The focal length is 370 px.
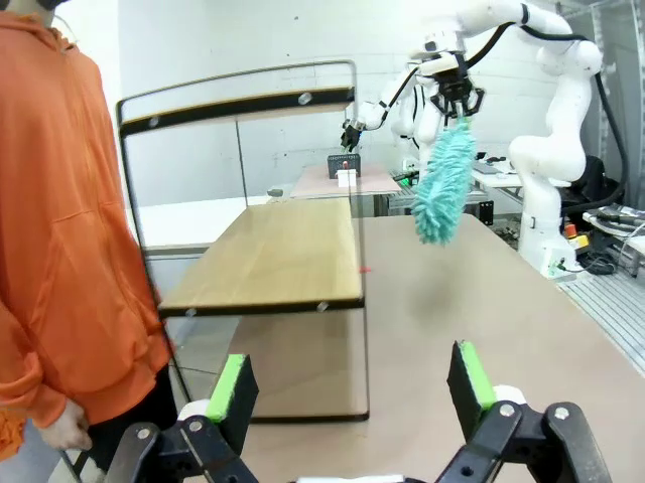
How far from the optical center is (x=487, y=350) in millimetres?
472

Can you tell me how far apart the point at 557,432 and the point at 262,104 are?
0.273m

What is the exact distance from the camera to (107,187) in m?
0.537

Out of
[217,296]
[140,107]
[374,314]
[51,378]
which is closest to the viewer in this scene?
[217,296]

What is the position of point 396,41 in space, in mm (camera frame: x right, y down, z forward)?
(728, -2053, 3200)

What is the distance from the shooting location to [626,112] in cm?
252.8

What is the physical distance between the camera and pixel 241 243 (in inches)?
19.37

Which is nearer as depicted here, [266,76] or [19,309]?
[19,309]

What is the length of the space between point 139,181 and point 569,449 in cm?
219.9

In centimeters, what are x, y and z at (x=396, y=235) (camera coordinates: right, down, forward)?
(19.3, -3.0, 95.1)

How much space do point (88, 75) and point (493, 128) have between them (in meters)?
3.750

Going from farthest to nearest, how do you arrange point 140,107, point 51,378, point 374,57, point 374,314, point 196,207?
point 374,57 > point 140,107 > point 196,207 > point 374,314 > point 51,378

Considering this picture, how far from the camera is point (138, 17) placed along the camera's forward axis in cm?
172.7

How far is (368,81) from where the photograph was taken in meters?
3.339

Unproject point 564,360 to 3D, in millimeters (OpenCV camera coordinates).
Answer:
(340, 160, 419)

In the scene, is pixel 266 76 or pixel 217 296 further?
pixel 266 76

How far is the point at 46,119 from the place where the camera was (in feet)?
1.269

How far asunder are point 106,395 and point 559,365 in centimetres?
68.4

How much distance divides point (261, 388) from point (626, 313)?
2.932ft

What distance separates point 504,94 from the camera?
327.8 cm

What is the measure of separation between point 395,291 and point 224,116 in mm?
488

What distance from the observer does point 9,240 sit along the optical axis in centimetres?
35.2

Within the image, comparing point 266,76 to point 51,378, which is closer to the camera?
point 51,378
